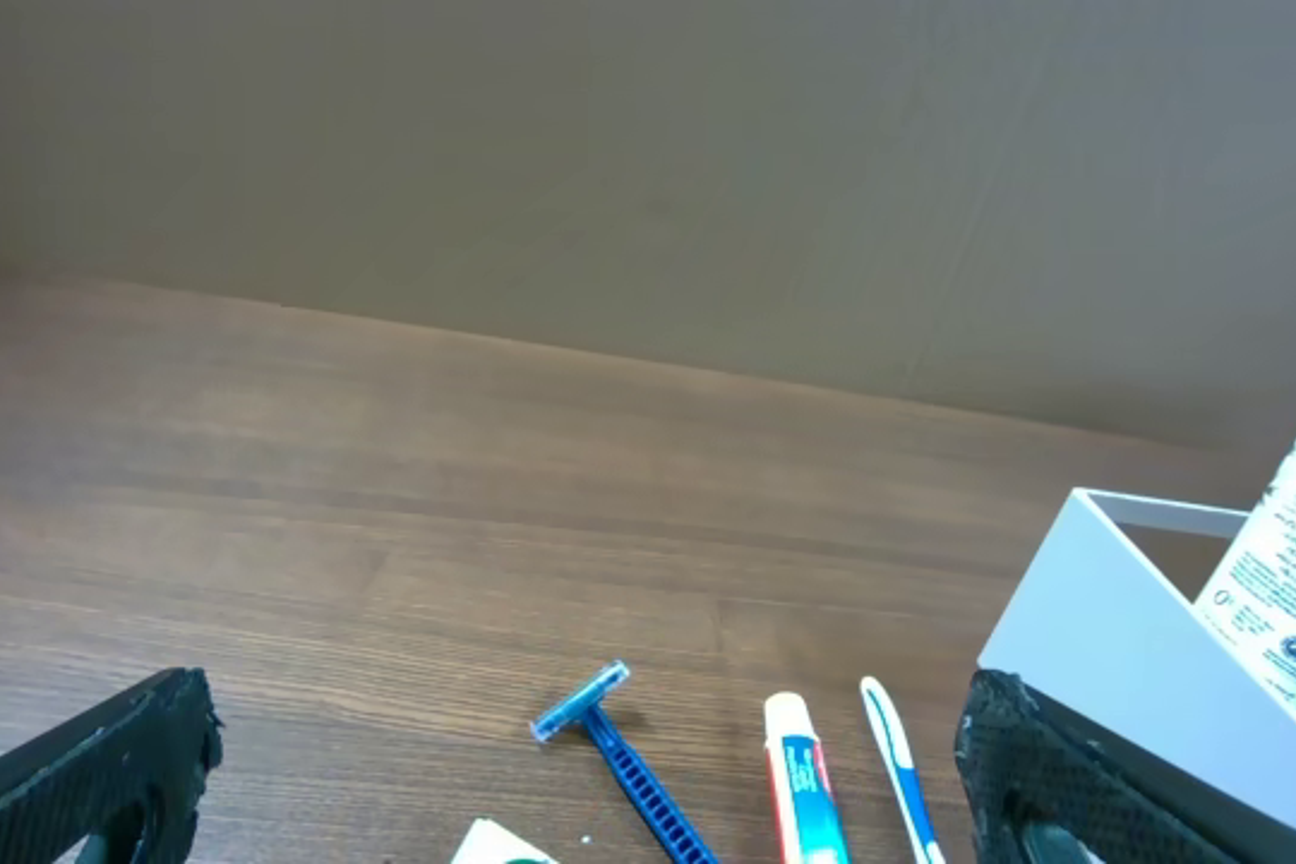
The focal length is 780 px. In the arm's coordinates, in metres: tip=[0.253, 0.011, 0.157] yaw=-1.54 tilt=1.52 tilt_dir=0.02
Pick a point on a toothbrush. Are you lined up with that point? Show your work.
Toothbrush: at (889, 730)
Where the gripper would land if it went straight down: below the image
Error right in the image ≈ 0.149 m
Error up in the image ≈ 0.147 m
Image right, in the arm's axes = (cos(yaw), sin(yaw)) = (cos(-1.54), sin(-1.54)) = (0.031, -1.000)
Image up, in the arm's axes = (-sin(yaw), cos(yaw)) = (1.000, 0.031)
Move = error right · image right + error up · image up = 0.149 · (0.031, -1.000) + 0.147 · (1.000, 0.031) = (0.152, -0.144) m
Goal = tip + move = (0.253, 0.011) + (0.152, -0.144) = (0.405, -0.133) m
Length of the move = √(0.152² + (-0.144)²) = 0.209 m
Lined up (within 0.02 m)? 0.209 ≥ 0.02, so no
